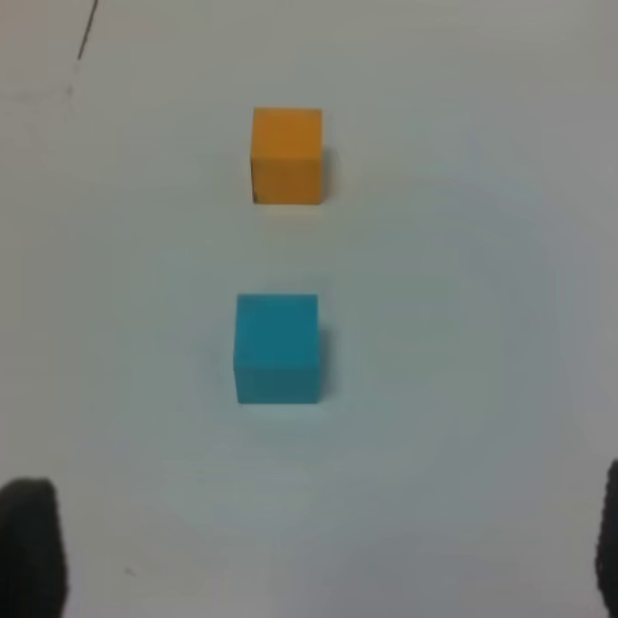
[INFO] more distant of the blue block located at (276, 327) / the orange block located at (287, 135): The orange block.
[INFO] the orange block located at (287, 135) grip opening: 4.1 centimetres.
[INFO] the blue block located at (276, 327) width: 4.1 centimetres.
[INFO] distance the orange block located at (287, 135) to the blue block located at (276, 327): 13.7 centimetres.
